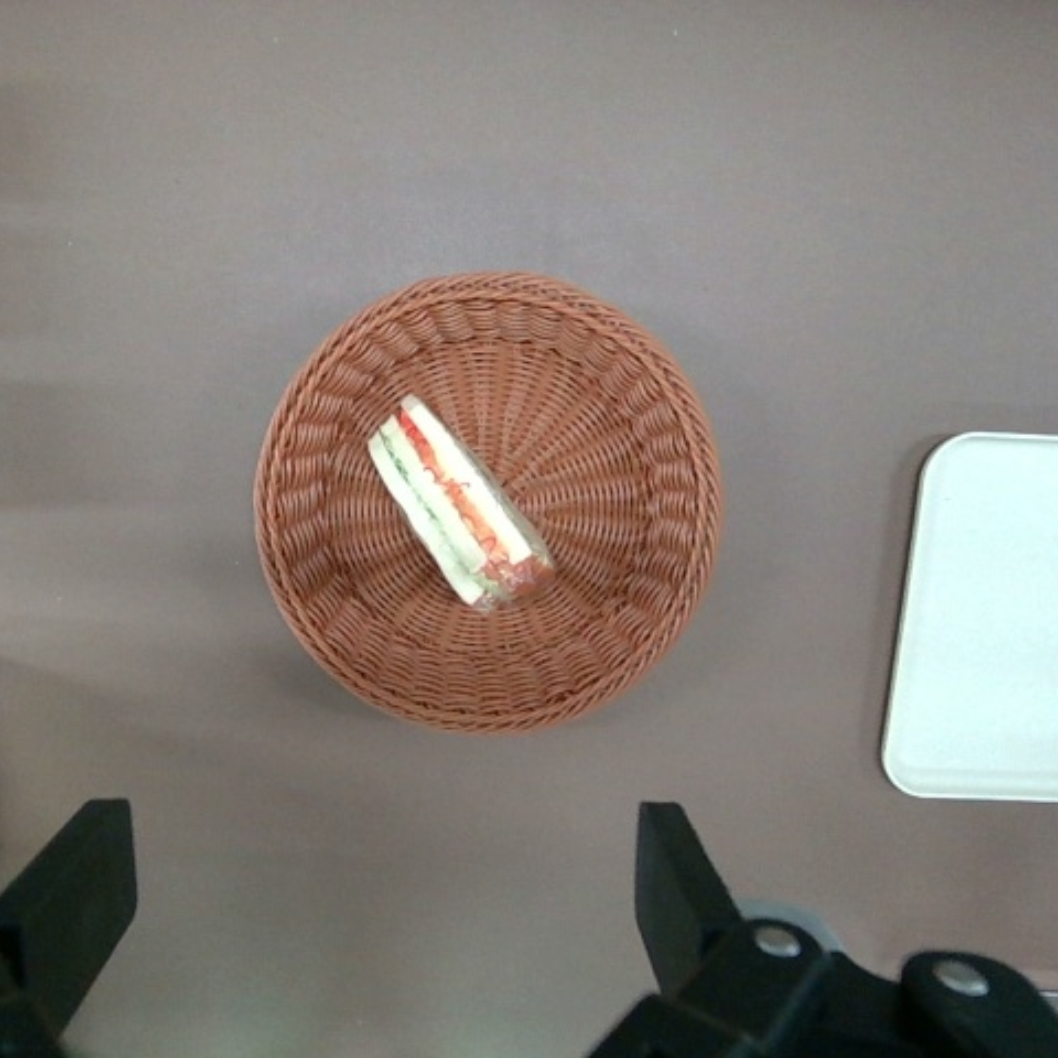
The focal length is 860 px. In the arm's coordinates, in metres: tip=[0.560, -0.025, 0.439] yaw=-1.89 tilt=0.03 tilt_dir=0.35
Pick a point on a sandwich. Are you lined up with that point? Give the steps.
Sandwich: pixel (455, 508)
Where the gripper would land: (439, 549)
Gap right in the picture ≈ 0.008 m
Gap up in the picture ≈ 0.023 m
Picture right, in the arm's axes = (cos(yaw), sin(yaw)) = (cos(-1.89), sin(-1.89)) = (-0.314, -0.949)
Picture up, in the arm's axes = (-sin(yaw), cos(yaw)) = (0.949, -0.314)
Move = gap right × picture right + gap up × picture up = 0.008 × (-0.314, -0.949) + 0.023 × (0.949, -0.314) = (0.019, -0.015) m
Target = tip + move = (0.560, -0.025) + (0.019, -0.015) = (0.579, -0.040) m
Length of the move = √(0.019² + (-0.015)²) = 0.024 m
Lined up (within 0.02 m)? 0.024 ≥ 0.02, so no
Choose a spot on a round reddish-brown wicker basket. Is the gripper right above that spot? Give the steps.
Round reddish-brown wicker basket: pixel (340, 596)
Where the gripper would land: (439, 549)
Gap right in the picture ≈ -0.071 m
Gap up in the picture ≈ -0.047 m
Picture right, in the arm's axes = (cos(yaw), sin(yaw)) = (cos(-1.89), sin(-1.89)) = (-0.314, -0.949)
Picture up, in the arm's axes = (-sin(yaw), cos(yaw)) = (0.949, -0.314)
Move = gap right × picture right + gap up × picture up = -0.071 × (-0.314, -0.949) + (-0.047) × (0.949, -0.314) = (-0.022, 0.082) m
Target = tip + move = (0.560, -0.025) + (-0.022, 0.082) = (0.538, 0.057) m
Length of the move = √((-0.022)² + 0.082²) = 0.085 m
Lined up (within 0.02 m)? 0.085 ≥ 0.02, so no
